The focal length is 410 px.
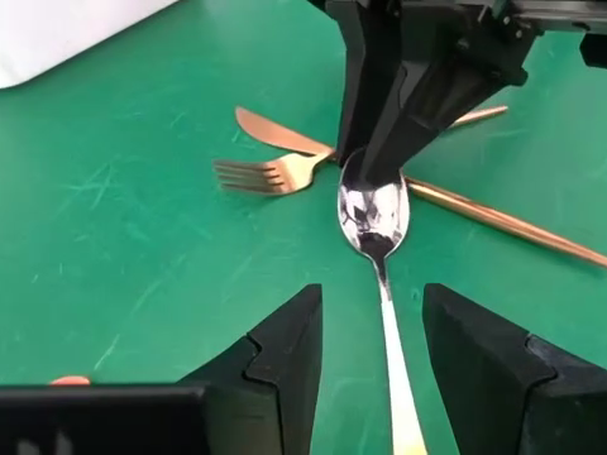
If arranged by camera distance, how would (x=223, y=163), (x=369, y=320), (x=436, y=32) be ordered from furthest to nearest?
(x=223, y=163) → (x=369, y=320) → (x=436, y=32)

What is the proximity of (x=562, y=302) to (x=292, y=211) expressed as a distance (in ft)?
0.443

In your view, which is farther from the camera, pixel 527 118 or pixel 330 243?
pixel 527 118

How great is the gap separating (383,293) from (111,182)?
0.149 meters

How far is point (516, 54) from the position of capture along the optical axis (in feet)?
0.491

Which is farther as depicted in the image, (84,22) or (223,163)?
(84,22)

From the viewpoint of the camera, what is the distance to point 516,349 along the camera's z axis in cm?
6.6

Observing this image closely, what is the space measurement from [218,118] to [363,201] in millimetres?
110

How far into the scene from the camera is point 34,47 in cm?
25.0

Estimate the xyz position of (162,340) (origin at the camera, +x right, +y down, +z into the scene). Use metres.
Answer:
(-0.057, 0.046, 0.171)

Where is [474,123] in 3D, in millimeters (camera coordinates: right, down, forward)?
(107, -65, 247)

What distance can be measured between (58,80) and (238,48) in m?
0.114

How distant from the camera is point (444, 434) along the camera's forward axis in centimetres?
14.9

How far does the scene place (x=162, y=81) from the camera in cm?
26.6

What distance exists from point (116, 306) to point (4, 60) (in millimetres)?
166

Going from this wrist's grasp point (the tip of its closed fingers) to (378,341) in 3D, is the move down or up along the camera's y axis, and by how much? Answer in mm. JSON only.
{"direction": "down", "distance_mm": 28}

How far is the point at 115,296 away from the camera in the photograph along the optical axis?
0.182m

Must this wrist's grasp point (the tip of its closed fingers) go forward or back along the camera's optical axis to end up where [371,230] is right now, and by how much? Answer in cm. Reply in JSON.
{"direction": "forward", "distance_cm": 8.2}

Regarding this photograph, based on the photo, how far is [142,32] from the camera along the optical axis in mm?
297

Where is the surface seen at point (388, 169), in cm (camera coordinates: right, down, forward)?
(4.0, -2.7, 18.7)

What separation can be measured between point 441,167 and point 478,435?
176mm

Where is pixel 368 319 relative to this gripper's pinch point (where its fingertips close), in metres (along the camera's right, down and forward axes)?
(0.009, 0.020, 0.068)

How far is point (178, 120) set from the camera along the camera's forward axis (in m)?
0.246

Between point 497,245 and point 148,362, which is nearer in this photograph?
point 148,362

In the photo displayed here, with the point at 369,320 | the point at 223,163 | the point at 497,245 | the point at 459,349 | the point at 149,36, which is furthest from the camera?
the point at 149,36

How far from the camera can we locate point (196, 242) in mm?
198

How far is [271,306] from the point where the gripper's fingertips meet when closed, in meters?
0.080
